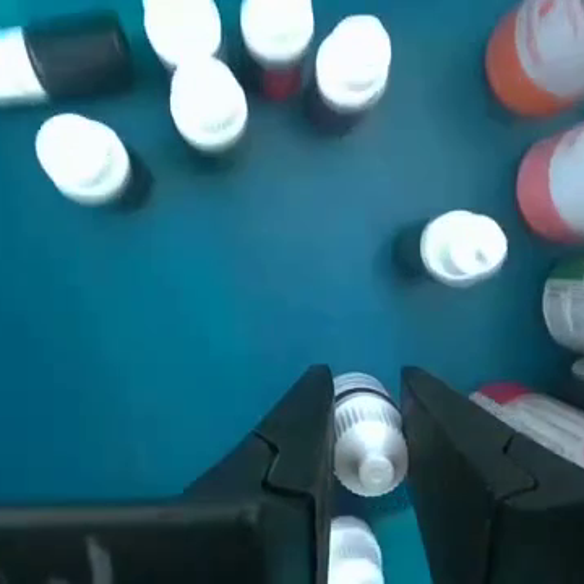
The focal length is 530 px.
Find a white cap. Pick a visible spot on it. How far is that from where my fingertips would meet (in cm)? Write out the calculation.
Where the fingertips would meet: at (365, 384), depth ≈ 10.9 cm
White cap: at (80, 148), depth ≈ 11.6 cm
Ahead = object depth − fingertip depth = 11.6 − 10.9 = 0.7 cm
Right of the fingertips ≈ -6.2 cm
Down from the fingertips ≈ -5.1 cm
Total distance = √(ahead² + right² + down²) = √(0.7² + (-6.2)² + (-5.1)²) = 8.1 cm
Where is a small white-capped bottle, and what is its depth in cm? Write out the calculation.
Pixel: (206, 94)
Opposite edges: (171, 105), (245, 105)
Size in the image = 245 − 171 = 74 px
Real size ≈ 1.7 cm
Depth = focal length × real size / size in the image = 530 × 1.7 / 74 = 12.2 cm
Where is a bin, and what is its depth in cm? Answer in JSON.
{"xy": [51, 346], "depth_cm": 16.0}
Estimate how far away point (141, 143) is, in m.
0.158
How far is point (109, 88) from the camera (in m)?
0.150
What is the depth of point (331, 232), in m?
0.167
